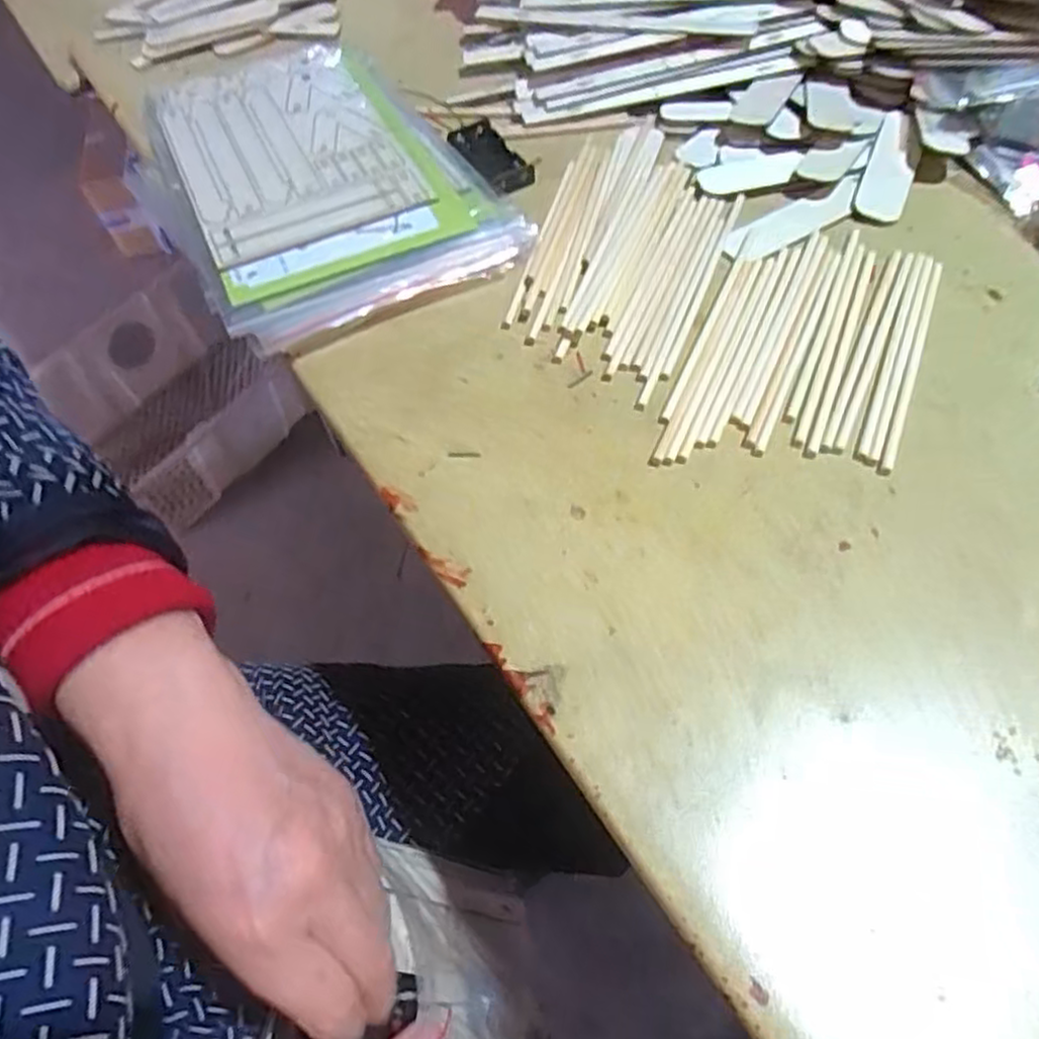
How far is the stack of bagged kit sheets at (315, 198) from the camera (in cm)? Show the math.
Opposite edges: (146, 103), (533, 242)
Actual size ~ 25.7 cm
Size in the image = sqrt((533 - 146)**2 + (242 - 103)**2) = 411 px
Focal length ~ 730 px
Distance = focal length * actual size / size in the image = 730 * 25.7 / 411 = 45.6 cm
